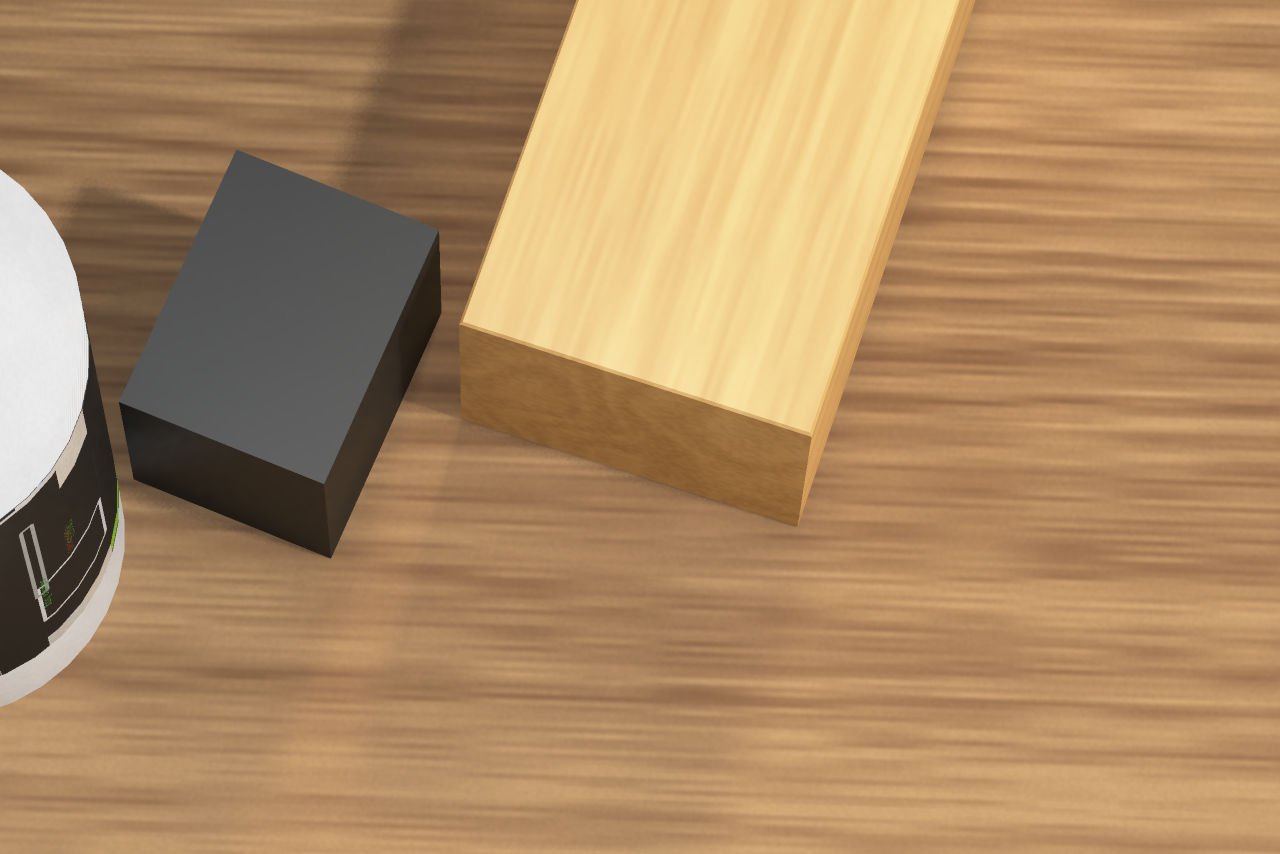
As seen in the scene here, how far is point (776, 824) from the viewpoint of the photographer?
851 mm

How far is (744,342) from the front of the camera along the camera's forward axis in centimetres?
82.9

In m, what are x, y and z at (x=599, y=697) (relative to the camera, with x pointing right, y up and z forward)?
(-0.006, -0.039, 0.856)

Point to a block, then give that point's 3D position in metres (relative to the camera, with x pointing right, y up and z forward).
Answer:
(282, 353), at (-0.050, 0.010, 0.834)

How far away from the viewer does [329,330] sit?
0.836 m

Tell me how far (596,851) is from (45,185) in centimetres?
13.0

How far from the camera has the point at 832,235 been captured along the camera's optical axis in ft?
2.737

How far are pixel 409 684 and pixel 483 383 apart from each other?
4.5cm

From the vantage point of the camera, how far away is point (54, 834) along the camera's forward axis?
2.782ft

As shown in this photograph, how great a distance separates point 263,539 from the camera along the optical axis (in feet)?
2.830

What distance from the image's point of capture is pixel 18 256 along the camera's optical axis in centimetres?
76.4

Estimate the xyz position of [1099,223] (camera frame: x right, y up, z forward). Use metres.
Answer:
(0.068, 0.030, 0.881)

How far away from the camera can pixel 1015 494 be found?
2.845 feet

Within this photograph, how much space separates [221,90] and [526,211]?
0.071 metres

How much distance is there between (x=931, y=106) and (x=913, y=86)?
0.84 inches
